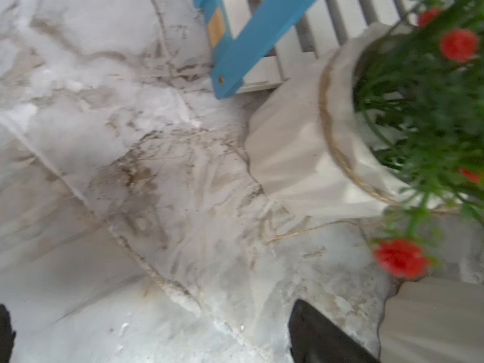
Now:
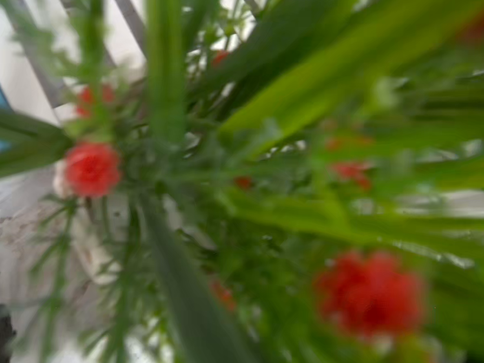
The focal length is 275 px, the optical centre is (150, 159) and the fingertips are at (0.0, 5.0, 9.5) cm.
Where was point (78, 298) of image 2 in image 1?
[244, 207]
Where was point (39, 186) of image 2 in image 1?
[229, 114]
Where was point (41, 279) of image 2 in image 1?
[220, 182]
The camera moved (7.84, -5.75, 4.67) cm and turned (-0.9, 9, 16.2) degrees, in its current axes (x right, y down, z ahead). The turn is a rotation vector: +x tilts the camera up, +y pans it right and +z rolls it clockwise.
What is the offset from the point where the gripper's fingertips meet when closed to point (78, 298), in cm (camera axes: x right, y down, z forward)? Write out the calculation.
Same point in image 1: (244, 207)
Lens distortion: small
Without the rotation = (244, 207) rotated by (0.9, -9, -16.2) degrees = (207, 180)
Parallax in x = 207 - 78 = 129 px
Pixels from centre = 207 - 150 = 57 px
Depth = (focal length × move right - pixels from centre × move ahead) / parallax = (275 × 7.84 - 57 × 4.67) / 129 = (2156 - 266.19) / 129 = 1889.81 / 129 = 14.6 cm
Right of the camera ≈ -3.9 cm
Down from the camera ≈ 7.0 cm
Offset = (right, down, depth) - fingertips = (-3.9, 7.0, 14.6) - (0.0, 5.0, 9.5) = (-3.9, 2.0, 5.1) cm
Between the fingers? no
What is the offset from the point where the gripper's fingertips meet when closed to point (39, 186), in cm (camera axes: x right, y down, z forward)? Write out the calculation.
Same point in image 1: (229, 114)
Lens distortion: small
Without the rotation = (229, 114) rotated by (0.9, -9, -16.2) degrees = (169, 97)
Parallax in x = 169 - 39 = 130 px
Pixels from centre = 169 - 150 = 19 px
Depth = (focal length × move right - pixels from centre × move ahead) / parallax = (275 × 7.84 - 19 × 4.67) / 130 = (2156 - 88.73) / 130 = 2067.27 / 130 = 15.9 cm
Right of the camera ≈ -6.5 cm
Down from the camera ≈ 1.4 cm
Offset = (right, down, depth) - fingertips = (-6.5, 1.4, 15.9) - (0.0, 5.0, 9.5) = (-6.5, -3.6, 6.4) cm
Between the fingers? no
